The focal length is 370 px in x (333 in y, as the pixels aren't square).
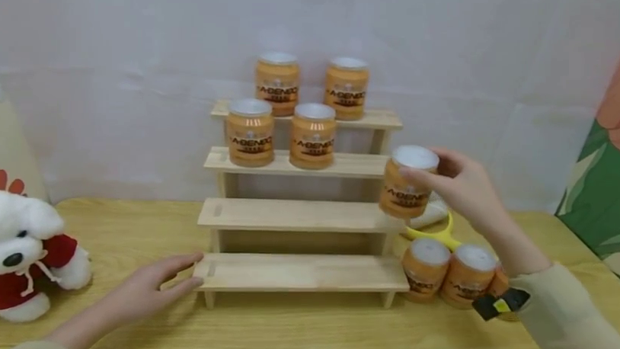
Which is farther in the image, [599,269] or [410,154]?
[599,269]

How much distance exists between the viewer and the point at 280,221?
535mm

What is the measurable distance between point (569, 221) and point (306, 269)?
588mm

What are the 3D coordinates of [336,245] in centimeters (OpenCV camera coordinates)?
(4.8, 14.0, 66.2)

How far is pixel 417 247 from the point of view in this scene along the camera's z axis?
1.805ft

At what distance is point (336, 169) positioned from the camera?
22.29 inches

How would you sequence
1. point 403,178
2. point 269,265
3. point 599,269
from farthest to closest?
point 599,269 > point 269,265 > point 403,178

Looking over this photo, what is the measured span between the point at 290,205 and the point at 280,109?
0.159 m

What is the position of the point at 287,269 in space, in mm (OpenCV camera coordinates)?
(-31, 148, 526)

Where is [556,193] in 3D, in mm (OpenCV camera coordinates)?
(520, 44, 758)

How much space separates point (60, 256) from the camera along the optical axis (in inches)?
20.12

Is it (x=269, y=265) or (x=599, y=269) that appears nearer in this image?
(x=269, y=265)

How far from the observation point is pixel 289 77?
0.542 metres

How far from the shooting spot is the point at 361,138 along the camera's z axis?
2.209ft

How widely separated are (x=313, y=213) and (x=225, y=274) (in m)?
0.152

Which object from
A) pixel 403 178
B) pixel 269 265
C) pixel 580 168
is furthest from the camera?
pixel 580 168

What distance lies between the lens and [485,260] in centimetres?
51.9

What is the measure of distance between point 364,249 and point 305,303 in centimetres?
16.2

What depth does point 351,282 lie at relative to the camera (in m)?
0.510

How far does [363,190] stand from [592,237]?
0.447 metres

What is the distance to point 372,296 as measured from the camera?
56.3cm

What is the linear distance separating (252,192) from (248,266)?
9.13 inches
